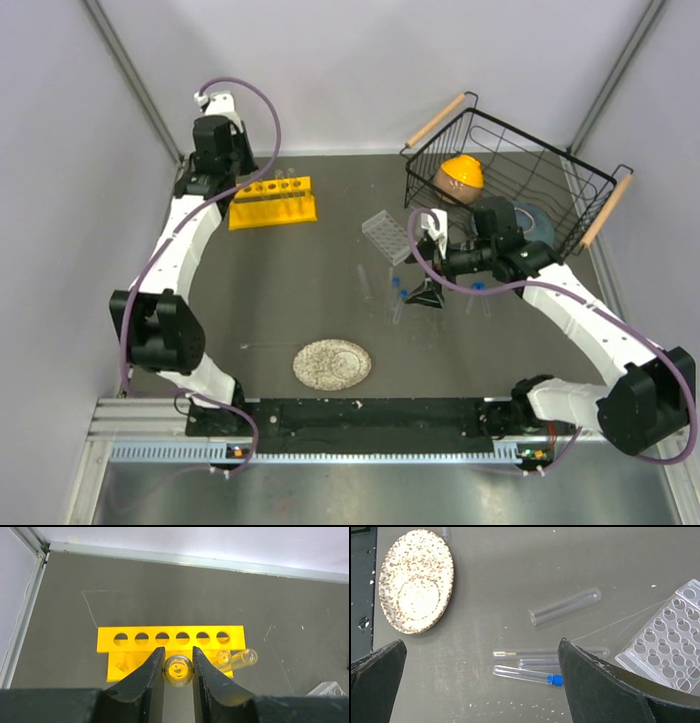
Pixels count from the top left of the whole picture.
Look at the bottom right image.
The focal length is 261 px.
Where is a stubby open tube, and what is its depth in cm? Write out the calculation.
Location: (565, 606)
Edges: (530, 618), (601, 593)
Span in the image = √((601 − 530)² + (618 − 593)²) = 75 px
Physical span ≈ 10.4 cm
Distance from the camera = focal length × physical span / span in the image = 261 × 10.4 / 75 = 36.2 cm
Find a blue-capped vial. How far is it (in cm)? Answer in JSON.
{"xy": [528, 676], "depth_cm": 33.4}
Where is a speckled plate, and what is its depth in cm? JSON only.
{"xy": [416, 581], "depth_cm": 38.7}
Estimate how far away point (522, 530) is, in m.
0.403
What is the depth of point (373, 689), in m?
0.108
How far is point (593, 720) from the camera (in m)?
0.104
